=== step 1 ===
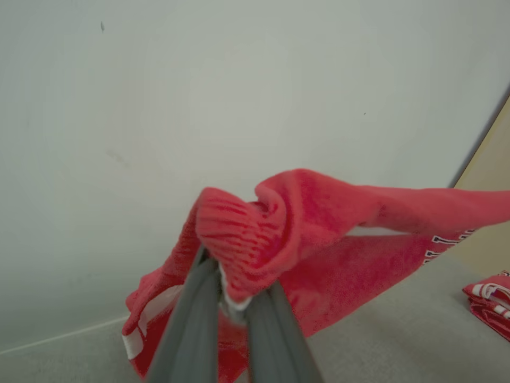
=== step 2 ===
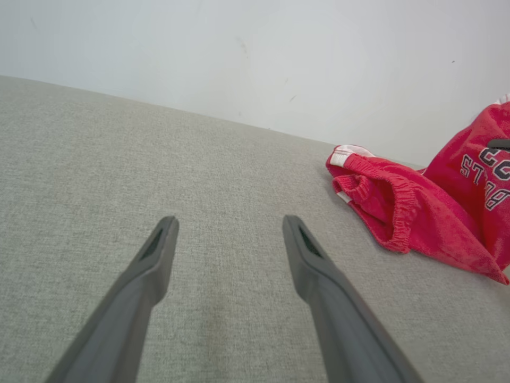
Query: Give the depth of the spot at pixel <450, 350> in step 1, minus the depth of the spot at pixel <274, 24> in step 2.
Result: -20.1 cm
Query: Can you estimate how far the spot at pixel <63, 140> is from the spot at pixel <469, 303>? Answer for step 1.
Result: about 58.7 cm
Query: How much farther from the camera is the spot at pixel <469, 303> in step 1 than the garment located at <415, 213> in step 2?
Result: 17.4 cm
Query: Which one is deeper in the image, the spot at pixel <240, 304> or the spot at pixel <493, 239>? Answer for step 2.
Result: the spot at pixel <493, 239>
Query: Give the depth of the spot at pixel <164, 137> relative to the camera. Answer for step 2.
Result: about 26.3 cm
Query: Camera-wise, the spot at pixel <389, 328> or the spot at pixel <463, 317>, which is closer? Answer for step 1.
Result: the spot at pixel <389, 328>
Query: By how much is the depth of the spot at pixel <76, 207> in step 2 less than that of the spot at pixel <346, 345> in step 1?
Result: 11.9 cm
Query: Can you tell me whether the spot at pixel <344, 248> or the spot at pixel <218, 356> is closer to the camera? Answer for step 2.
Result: the spot at pixel <218, 356>
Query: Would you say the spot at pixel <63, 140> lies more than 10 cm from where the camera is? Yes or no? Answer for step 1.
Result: yes
